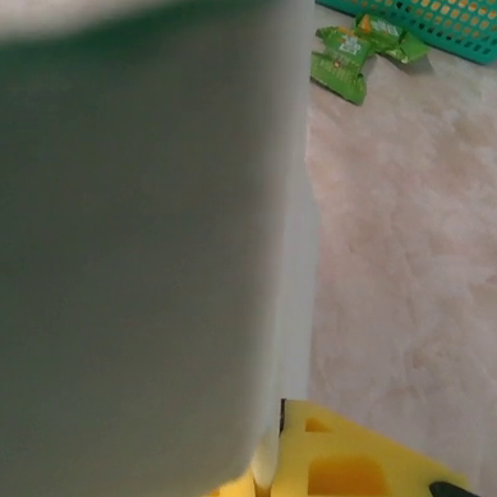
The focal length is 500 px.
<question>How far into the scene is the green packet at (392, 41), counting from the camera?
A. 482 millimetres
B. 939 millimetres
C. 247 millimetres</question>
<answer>A</answer>
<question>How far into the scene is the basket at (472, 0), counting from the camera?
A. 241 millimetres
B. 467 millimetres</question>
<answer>B</answer>
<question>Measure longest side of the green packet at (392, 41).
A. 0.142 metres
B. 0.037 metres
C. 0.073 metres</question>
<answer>C</answer>
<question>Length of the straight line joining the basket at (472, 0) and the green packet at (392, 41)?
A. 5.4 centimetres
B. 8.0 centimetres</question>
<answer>B</answer>
